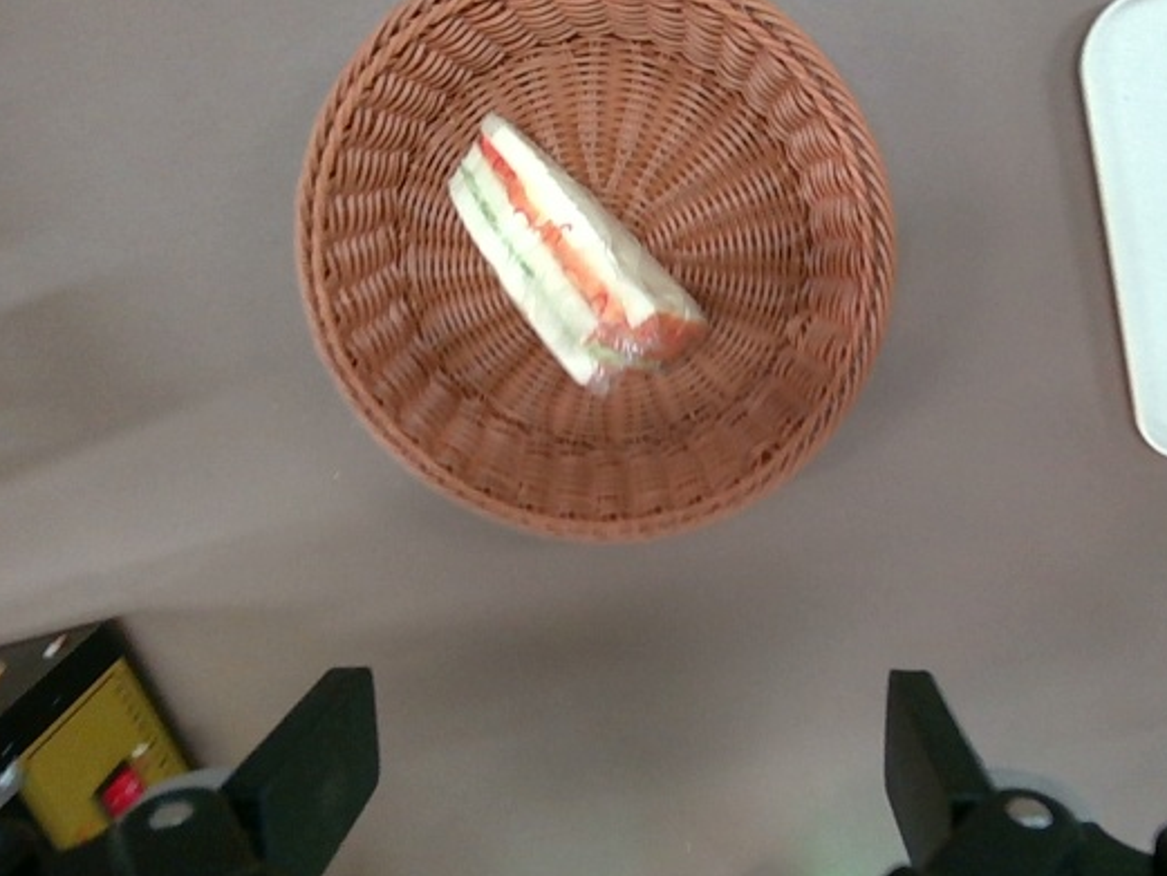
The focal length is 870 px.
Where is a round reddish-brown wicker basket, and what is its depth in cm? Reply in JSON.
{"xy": [742, 415], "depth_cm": 48.9}
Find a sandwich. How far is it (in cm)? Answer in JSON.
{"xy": [570, 258], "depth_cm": 37.8}
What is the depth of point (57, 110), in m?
0.45
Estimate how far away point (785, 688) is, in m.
0.57
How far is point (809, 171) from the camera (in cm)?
44.3
